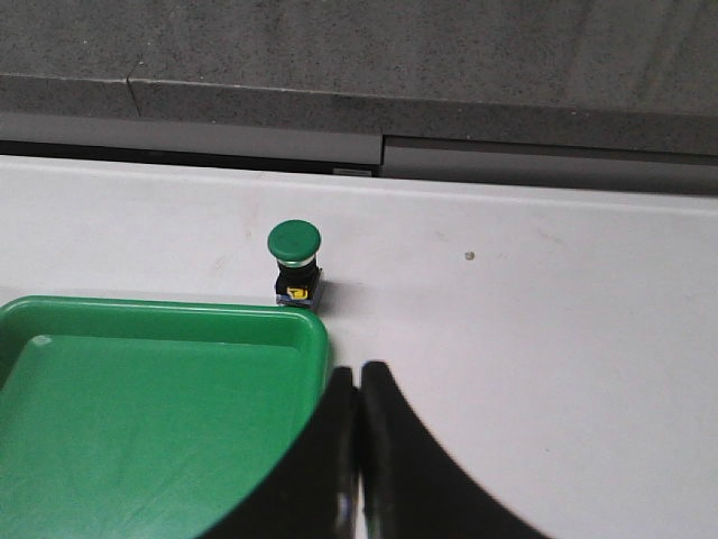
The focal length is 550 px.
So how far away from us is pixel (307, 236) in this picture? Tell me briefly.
From the lens, pixel (307, 236) is about 39.3 cm away.
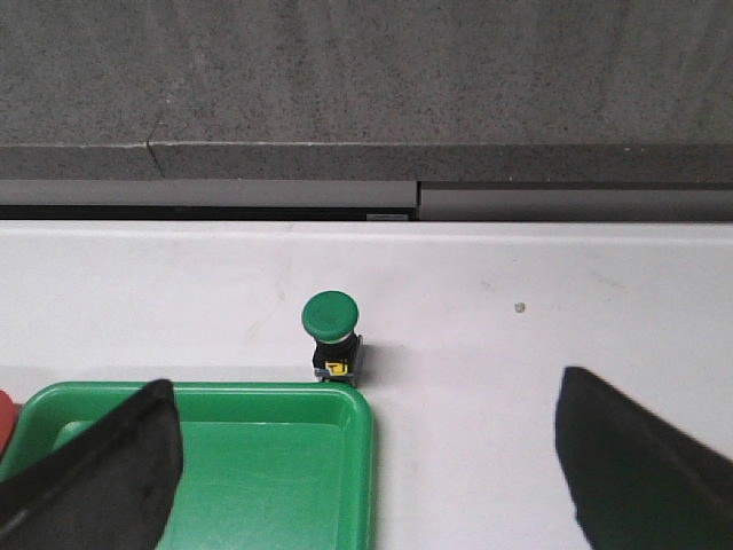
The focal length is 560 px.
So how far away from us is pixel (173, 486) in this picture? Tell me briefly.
From the lens, pixel (173, 486) is about 11.0 cm away.
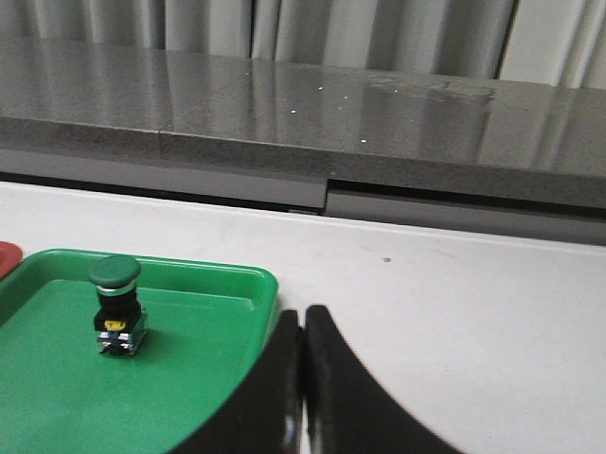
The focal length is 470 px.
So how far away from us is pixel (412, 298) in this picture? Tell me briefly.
From the lens, pixel (412, 298) is about 48.3 cm away.
